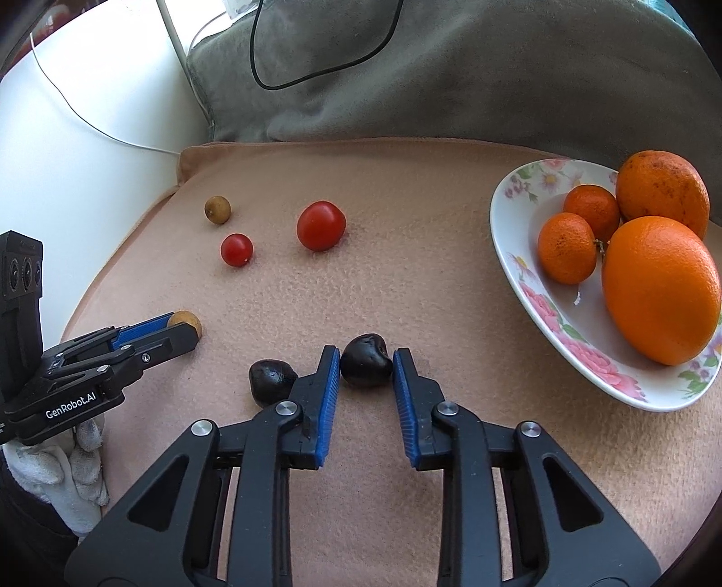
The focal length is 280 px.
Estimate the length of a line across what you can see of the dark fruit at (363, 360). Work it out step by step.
True span: about 2.3 cm
Opposite edges: (355, 337), (373, 386)
Span in the image = sqrt((373 - 355)^2 + (386 - 337)^2) = 52 px
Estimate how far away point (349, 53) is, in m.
0.183
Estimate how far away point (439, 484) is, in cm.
8.6
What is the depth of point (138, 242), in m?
0.282
